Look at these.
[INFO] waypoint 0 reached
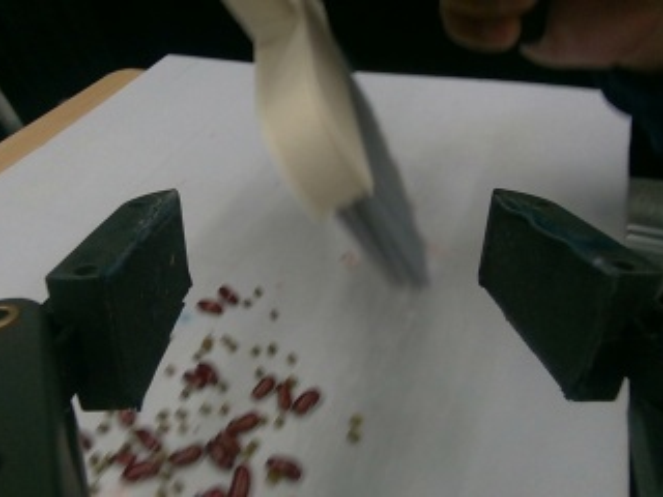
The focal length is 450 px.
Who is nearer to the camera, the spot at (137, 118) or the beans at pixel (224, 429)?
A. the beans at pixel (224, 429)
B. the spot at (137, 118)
A
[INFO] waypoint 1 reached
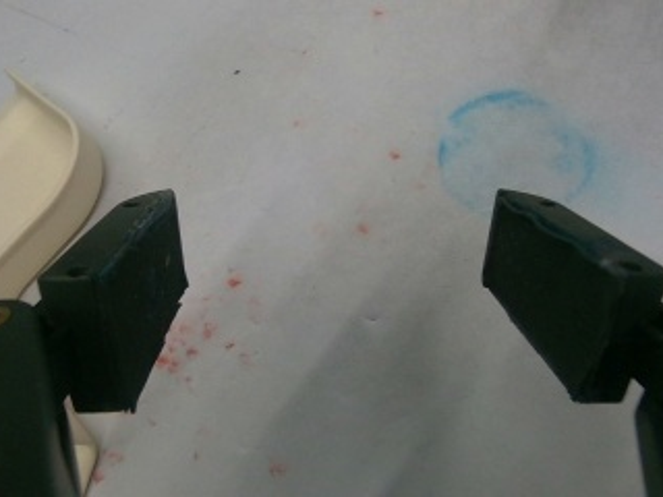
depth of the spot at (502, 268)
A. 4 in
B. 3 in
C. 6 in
A
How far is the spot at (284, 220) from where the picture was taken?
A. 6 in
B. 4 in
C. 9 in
A
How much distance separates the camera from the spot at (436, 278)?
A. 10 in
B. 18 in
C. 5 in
C
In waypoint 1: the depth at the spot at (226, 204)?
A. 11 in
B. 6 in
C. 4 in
B
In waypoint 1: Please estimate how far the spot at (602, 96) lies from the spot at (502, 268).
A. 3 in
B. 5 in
A
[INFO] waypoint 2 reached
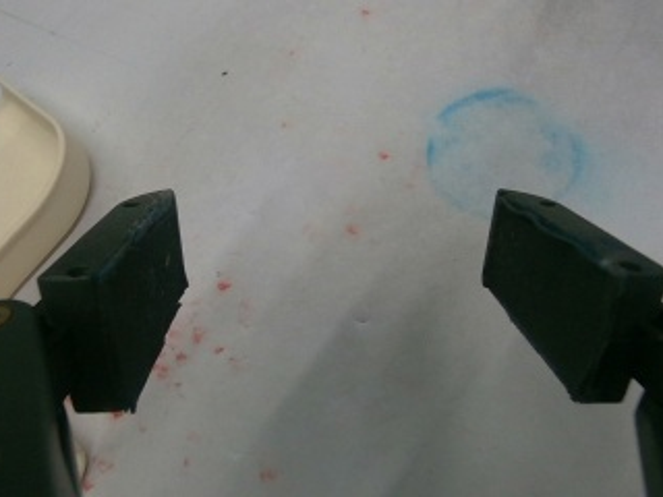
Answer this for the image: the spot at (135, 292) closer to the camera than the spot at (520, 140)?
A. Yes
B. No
A
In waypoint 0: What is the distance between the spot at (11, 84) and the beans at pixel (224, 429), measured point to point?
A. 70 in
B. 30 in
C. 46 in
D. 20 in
A
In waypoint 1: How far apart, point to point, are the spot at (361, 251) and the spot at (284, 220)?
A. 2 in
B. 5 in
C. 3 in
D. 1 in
D
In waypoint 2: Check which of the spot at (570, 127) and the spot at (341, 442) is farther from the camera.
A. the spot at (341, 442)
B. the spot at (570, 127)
B
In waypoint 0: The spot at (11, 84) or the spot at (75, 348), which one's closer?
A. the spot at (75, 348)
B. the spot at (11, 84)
A
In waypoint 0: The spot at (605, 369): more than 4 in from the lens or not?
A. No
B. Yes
A
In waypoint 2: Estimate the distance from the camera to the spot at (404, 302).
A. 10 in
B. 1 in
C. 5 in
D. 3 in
C
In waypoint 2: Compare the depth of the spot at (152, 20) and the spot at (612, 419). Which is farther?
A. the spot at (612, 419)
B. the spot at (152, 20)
B
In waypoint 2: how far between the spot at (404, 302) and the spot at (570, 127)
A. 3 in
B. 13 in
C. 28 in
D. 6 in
A
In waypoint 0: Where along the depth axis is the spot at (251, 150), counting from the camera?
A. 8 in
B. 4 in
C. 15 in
C
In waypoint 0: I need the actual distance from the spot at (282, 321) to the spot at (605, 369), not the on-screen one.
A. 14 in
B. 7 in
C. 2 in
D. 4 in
B
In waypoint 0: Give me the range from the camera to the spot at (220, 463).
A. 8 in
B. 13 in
A
